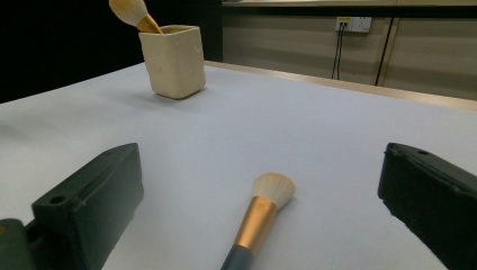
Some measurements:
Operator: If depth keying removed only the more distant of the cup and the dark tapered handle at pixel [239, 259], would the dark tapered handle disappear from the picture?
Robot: no
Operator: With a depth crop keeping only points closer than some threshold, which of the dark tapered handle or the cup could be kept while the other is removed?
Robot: the dark tapered handle
